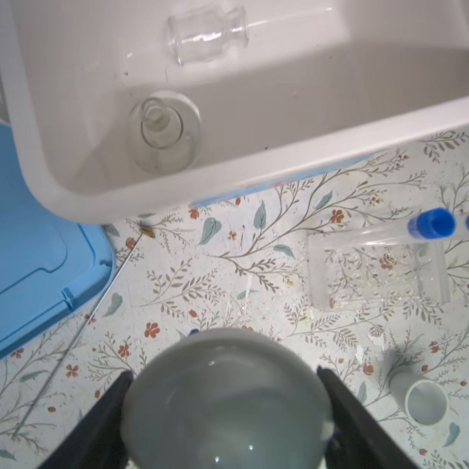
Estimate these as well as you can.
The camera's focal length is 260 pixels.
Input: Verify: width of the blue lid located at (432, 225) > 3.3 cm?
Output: no
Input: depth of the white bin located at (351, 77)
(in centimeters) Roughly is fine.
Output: 32 cm
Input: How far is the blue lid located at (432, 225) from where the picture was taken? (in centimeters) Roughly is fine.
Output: 14 cm
